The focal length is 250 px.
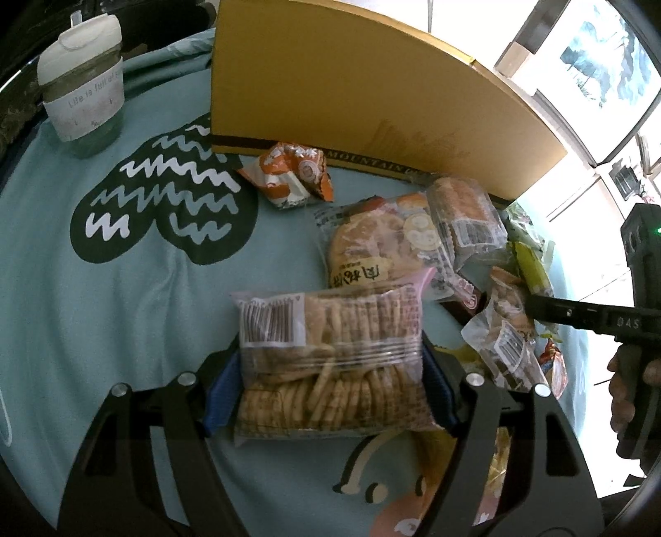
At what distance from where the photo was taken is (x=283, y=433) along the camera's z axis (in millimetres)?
81

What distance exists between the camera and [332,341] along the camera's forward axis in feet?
0.292

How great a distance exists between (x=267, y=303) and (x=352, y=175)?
138 millimetres

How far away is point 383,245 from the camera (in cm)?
13.2

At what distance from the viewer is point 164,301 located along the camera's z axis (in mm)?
113

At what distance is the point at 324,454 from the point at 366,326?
76mm

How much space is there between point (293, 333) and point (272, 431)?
0.134ft

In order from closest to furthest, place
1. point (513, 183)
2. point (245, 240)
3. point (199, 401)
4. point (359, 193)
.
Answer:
1. point (199, 401)
2. point (245, 240)
3. point (359, 193)
4. point (513, 183)

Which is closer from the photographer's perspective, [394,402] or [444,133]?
[394,402]

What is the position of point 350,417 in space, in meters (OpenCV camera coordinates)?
(0.007, 0.056, 0.081)

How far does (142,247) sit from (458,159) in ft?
0.801

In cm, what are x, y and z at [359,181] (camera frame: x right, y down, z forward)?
(2.3, -6.5, 19.4)

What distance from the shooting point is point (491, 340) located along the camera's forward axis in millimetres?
115

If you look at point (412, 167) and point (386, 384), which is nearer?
point (386, 384)

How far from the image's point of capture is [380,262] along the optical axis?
127 millimetres

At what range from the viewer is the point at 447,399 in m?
0.066

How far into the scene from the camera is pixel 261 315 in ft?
0.308

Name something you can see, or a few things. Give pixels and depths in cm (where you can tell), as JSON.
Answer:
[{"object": "orange packet", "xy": [289, 174], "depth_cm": 14.7}, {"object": "bun pack", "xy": [372, 248], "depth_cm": 13.1}, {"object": "tall yellow box", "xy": [351, 95], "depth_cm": 13.4}, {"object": "clear cracker bag", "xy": [331, 364]}, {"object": "lidded cup", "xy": [83, 91]}]
